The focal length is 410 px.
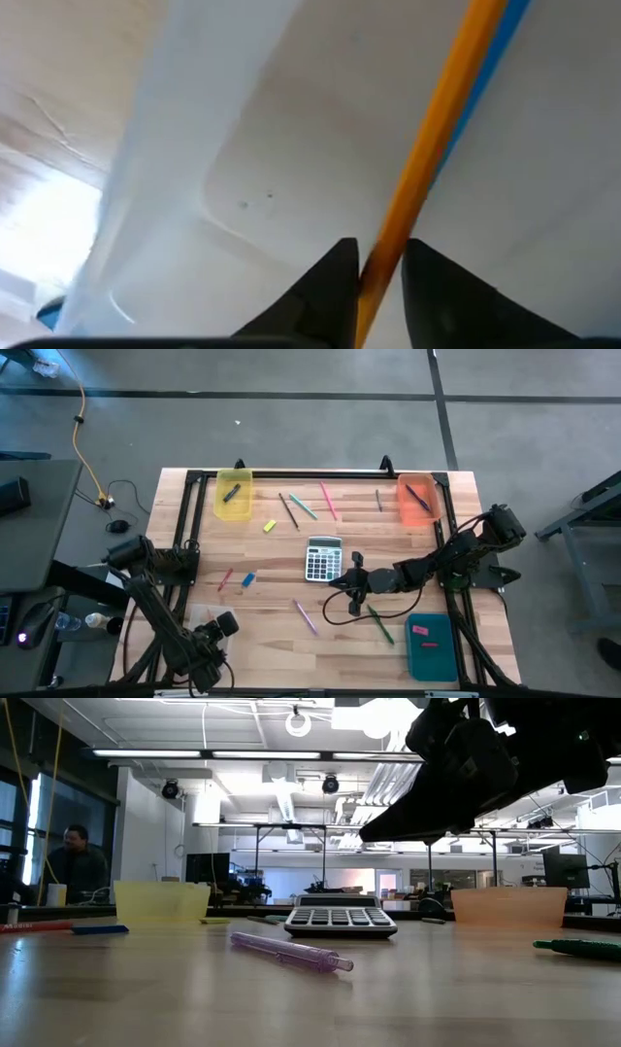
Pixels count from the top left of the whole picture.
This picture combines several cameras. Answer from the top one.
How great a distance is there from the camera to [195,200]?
0.525ft

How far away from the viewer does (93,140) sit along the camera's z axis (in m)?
0.155

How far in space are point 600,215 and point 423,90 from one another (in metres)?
0.073

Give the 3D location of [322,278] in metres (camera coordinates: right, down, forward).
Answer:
(0.002, 0.020, 0.078)

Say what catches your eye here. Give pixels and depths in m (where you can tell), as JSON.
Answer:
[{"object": "blue pencil", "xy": [506, 23], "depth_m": 0.100}, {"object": "orange pencil", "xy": [449, 96]}]

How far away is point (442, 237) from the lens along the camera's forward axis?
144mm

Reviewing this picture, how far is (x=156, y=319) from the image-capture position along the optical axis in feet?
0.701

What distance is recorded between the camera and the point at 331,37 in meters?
0.114

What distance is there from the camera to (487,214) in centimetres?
13.4

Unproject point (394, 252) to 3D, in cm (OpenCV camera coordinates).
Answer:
(2.1, 1.9, 10.0)

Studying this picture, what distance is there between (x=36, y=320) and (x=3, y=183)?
0.104 metres

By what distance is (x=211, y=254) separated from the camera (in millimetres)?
176

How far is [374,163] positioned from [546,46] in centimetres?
5.9

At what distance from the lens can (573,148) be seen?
11.4 cm

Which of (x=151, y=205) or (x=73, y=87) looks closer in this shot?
(x=73, y=87)

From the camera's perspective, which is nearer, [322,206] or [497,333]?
[497,333]

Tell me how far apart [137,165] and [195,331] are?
10.0 centimetres

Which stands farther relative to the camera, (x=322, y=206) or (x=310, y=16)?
(x=322, y=206)
